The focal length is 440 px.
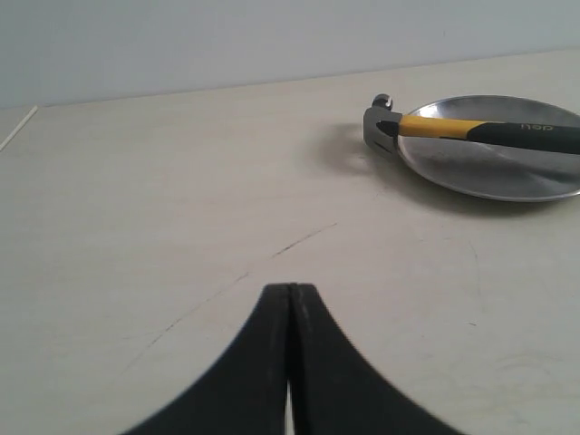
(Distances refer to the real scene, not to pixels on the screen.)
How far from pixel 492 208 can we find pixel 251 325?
0.350 meters

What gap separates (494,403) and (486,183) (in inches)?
8.50

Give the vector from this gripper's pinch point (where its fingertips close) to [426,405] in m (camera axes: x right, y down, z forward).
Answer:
(0.077, 0.087, 0.138)

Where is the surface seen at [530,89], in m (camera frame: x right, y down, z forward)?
(0.305, -0.136, 0.567)

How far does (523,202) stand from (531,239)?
4.9cm

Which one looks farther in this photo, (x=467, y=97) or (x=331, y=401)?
(x=467, y=97)

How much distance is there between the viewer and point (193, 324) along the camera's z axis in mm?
317

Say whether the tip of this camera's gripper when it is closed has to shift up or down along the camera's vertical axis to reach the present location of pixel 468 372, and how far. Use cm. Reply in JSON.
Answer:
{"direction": "down", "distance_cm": 7.3}

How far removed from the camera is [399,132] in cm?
45.7

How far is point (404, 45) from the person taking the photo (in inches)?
25.26

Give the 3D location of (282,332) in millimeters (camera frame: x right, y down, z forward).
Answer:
(-1, 27, 90)

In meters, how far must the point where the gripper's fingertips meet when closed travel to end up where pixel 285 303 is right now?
0.019

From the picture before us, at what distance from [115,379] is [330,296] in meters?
0.153

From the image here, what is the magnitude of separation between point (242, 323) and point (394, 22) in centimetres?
48.3

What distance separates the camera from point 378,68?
0.660 metres

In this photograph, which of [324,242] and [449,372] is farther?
[324,242]

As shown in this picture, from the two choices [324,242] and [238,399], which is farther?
[324,242]

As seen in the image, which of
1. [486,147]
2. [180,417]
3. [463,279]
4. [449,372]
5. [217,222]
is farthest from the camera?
[486,147]

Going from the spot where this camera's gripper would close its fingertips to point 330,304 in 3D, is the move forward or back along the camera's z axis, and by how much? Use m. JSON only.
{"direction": "forward", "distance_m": 0.201}

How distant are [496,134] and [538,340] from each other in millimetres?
207

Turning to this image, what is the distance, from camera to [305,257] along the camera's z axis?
0.361 m

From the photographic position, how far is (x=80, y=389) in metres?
0.285

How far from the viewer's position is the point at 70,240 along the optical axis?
0.406 metres

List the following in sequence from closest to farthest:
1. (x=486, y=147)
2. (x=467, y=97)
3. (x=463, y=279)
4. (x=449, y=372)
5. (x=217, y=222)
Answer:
(x=449, y=372) → (x=463, y=279) → (x=217, y=222) → (x=486, y=147) → (x=467, y=97)

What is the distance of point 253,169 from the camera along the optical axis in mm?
474

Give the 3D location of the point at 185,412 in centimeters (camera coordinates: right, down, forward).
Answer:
(-1.4, 3.0, 6.2)

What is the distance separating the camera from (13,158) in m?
0.539
